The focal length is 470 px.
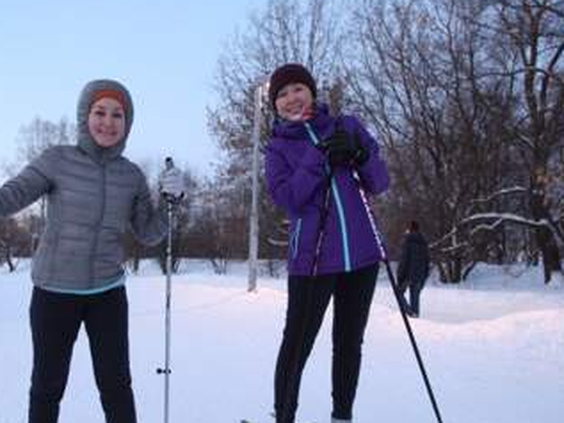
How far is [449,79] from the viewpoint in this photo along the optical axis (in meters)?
16.4

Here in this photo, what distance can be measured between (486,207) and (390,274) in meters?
15.8

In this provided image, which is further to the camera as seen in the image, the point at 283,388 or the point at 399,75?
the point at 399,75

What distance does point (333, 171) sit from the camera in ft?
9.31

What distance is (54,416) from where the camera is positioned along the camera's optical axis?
2.20 metres

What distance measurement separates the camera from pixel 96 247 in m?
2.29

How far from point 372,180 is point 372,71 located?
1608 cm

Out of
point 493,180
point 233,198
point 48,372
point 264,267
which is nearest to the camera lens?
point 48,372

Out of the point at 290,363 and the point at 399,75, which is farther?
the point at 399,75

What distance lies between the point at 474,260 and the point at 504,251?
3114 millimetres

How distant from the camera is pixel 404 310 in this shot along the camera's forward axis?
300 centimetres

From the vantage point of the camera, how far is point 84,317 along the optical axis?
2.29 m

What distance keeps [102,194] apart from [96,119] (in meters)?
0.39

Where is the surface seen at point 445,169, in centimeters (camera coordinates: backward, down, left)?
(-1786, -136, -554)

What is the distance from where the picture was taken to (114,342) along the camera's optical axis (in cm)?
225

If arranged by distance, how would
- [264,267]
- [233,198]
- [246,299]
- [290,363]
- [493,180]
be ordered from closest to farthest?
[290,363], [246,299], [493,180], [233,198], [264,267]

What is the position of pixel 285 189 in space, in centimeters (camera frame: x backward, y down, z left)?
(-284, -12, 0)

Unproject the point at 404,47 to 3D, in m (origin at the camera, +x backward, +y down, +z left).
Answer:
(-17.20, -5.39, -3.90)

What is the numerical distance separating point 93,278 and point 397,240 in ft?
56.8

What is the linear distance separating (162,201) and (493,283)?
16565 millimetres

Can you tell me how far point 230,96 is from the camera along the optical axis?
2044 centimetres

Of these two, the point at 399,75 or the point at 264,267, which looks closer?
the point at 399,75

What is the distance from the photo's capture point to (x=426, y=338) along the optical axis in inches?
279
